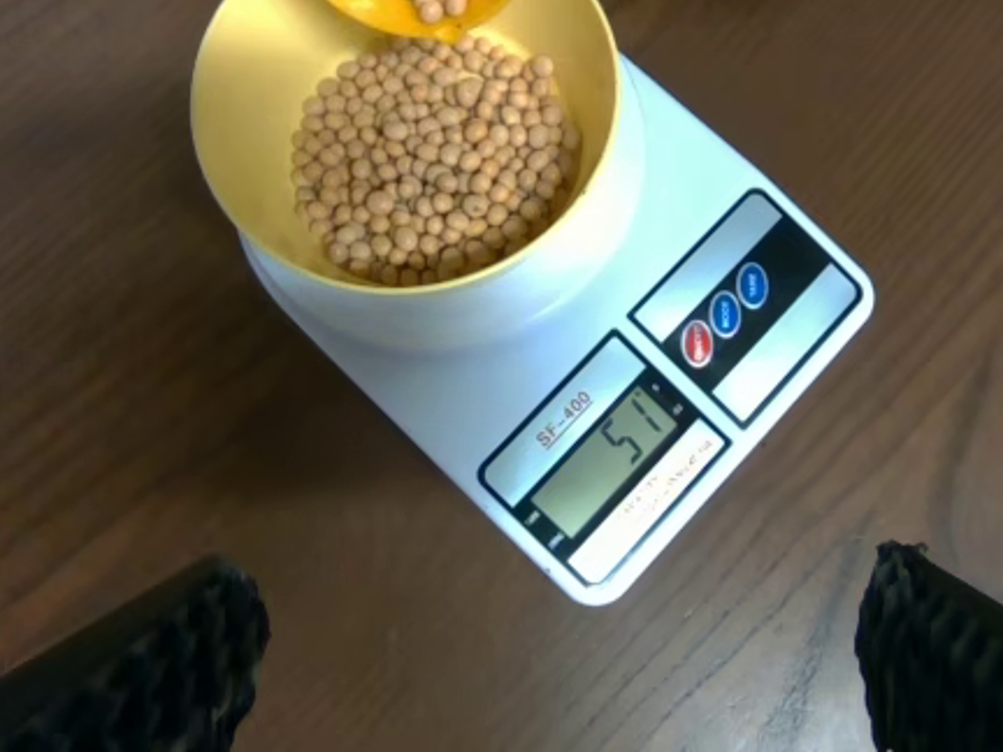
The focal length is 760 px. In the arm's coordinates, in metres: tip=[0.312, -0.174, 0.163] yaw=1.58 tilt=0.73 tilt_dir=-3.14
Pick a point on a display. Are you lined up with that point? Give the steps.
Display: at (607, 456)
Going straight down, the gripper lands at: (559, 567)
Offset right in the picture ~ 0.015 m
Offset up in the picture ~ 0.036 m
Picture right, in the arm's axes = (cos(yaw), sin(yaw)) = (cos(1.58), sin(1.58)) = (-0.009, 1.000)
Picture up, in the arm's axes = (-sin(yaw), cos(yaw)) = (-1.000, -0.009)
Move = offset right * picture right + offset up * picture up = 0.015 * (-0.009, 1.000) + 0.036 * (-1.000, -0.009) = (-0.036, 0.015) m
Goal = tip + move = (0.312, -0.174) + (-0.036, 0.015) = (0.276, -0.159) m
Distance to move = sqrt((-0.036)**2 + 0.015**2) = 0.039 m
Lined up (within 0.02 m)? 0.039 >= 0.02, so no
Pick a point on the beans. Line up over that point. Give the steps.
Beans: at (435, 161)
Going straight down, the gripper lands at: (559, 567)
Offset right in the picture ~ -0.042 m
Offset up in the picture ~ 0.128 m
Picture right, in the arm's axes = (cos(yaw), sin(yaw)) = (cos(1.58), sin(1.58)) = (-0.009, 1.000)
Picture up, in the arm's axes = (-sin(yaw), cos(yaw)) = (-1.000, -0.009)
Move = offset right * picture right + offset up * picture up = -0.042 * (-0.009, 1.000) + 0.128 * (-1.000, -0.009) = (-0.128, -0.043) m
Goal = tip + move = (0.312, -0.174) + (-0.128, -0.043) = (0.184, -0.217) m
Distance to move = sqrt((-0.128)**2 + (-0.043)**2) = 0.135 m
Lined up already (within 0.02 m)? 0.135 >= 0.02, so no
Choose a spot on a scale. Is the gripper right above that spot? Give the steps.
Scale: at (681, 168)
Going straight down, the gripper lands at: (559, 567)
Offset right in the picture ~ 0.042 m
Offset up in the picture ~ 0.138 m
Picture right, in the arm's axes = (cos(yaw), sin(yaw)) = (cos(1.58), sin(1.58)) = (-0.009, 1.000)
Picture up, in the arm's axes = (-sin(yaw), cos(yaw)) = (-1.000, -0.009)
Move = offset right * picture right + offset up * picture up = 0.042 * (-0.009, 1.000) + 0.138 * (-1.000, -0.009) = (-0.138, 0.041) m
Goal = tip + move = (0.312, -0.174) + (-0.138, 0.041) = (0.174, -0.133) m
Distance to move = sqrt((-0.138)**2 + 0.041**2) = 0.144 m
Lined up (within 0.02 m)? 0.144 >= 0.02, so no
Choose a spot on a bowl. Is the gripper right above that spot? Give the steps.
Bowl: at (258, 59)
Going straight down, the gripper lands at: (559, 567)
Offset right in the picture ~ -0.093 m
Offset up in the picture ~ 0.148 m
Picture right, in the arm's axes = (cos(yaw), sin(yaw)) = (cos(1.58), sin(1.58)) = (-0.009, 1.000)
Picture up, in the arm's axes = (-sin(yaw), cos(yaw)) = (-1.000, -0.009)
Move = offset right * picture right + offset up * picture up = -0.093 * (-0.009, 1.000) + 0.148 * (-1.000, -0.009) = (-0.147, -0.094) m
Goal = tip + move = (0.312, -0.174) + (-0.147, -0.094) = (0.165, -0.268) m
Distance to move = sqrt((-0.147)**2 + (-0.094)**2) = 0.174 m
Lined up (within 0.02 m)? 0.174 >= 0.02, so no
